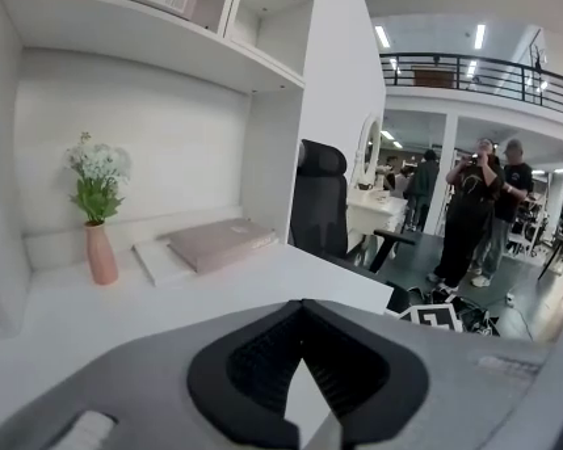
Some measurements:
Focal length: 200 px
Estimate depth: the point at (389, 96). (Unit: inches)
128.2
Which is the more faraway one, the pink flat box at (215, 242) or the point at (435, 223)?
point at (435, 223)
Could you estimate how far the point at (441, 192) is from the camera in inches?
116.5
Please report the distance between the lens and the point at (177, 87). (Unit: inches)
18.1
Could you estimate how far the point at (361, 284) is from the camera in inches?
19.6
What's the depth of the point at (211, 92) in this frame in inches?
21.3
